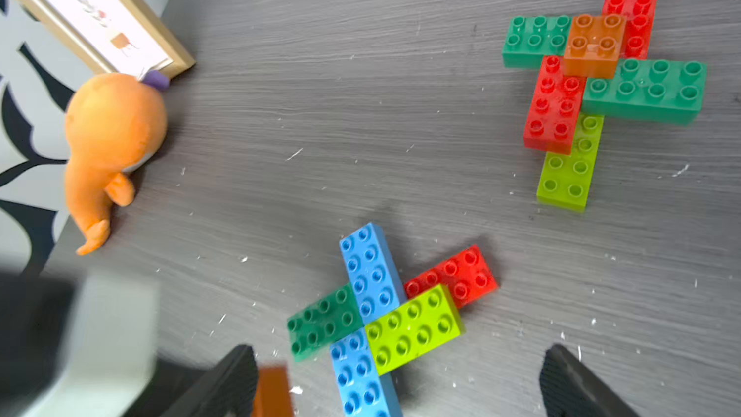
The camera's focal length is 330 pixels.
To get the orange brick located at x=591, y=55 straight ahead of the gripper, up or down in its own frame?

The gripper should go up.

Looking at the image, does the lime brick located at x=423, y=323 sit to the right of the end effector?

yes

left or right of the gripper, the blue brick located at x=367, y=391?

I'm going with left.

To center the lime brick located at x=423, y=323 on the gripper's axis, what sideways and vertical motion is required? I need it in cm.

You'd move 1.1 centimetres right and 9.9 centimetres down.

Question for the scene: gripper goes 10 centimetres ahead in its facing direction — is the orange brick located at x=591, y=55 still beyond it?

yes

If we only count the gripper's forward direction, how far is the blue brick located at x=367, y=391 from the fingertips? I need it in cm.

About 7.4 centimetres.

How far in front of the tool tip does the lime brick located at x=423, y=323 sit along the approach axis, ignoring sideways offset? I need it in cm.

Around 9.5 centimetres forward.

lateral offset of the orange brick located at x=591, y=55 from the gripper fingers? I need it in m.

About 0.121 metres right, I think.

